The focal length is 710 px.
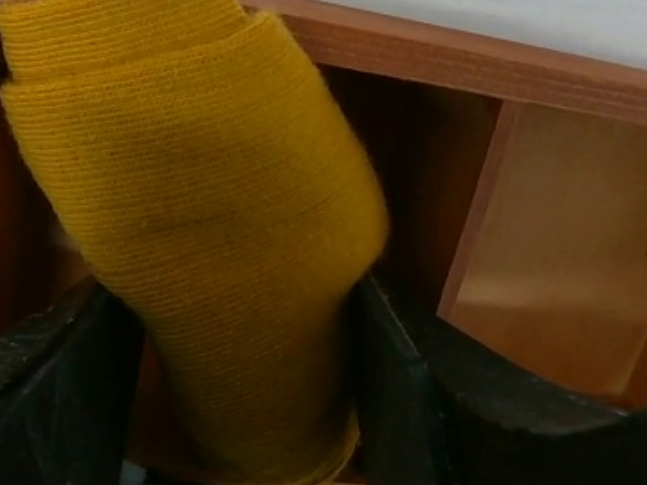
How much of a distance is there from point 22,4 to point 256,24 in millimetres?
33

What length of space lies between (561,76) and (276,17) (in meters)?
0.048

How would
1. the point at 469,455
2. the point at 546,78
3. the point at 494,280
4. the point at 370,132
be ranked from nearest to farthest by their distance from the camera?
the point at 469,455, the point at 546,78, the point at 370,132, the point at 494,280

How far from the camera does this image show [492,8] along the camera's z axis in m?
0.158

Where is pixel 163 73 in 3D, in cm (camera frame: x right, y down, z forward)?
(-2.2, -2.3, 9.4)

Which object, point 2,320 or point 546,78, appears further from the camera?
point 2,320

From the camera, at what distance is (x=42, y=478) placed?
0.085m

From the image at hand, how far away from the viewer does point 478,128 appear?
127 mm

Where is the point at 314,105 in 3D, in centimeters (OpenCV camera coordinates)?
(-0.1, -2.1, 10.8)

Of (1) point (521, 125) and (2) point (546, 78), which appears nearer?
(2) point (546, 78)

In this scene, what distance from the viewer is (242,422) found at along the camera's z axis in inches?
4.94

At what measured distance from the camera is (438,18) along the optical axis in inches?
6.16

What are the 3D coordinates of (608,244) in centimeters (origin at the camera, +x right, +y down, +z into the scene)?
(7.3, 0.0, 18.9)

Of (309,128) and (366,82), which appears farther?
(366,82)

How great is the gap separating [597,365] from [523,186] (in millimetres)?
61

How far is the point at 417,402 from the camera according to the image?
0.079m

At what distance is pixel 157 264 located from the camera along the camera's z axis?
0.108m

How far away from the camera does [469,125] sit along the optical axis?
0.130 meters

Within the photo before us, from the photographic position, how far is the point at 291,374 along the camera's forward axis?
123 millimetres

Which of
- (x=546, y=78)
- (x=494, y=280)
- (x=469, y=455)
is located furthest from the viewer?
(x=494, y=280)

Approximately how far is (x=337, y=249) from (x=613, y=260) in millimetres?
103

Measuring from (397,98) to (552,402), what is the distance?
0.096 m
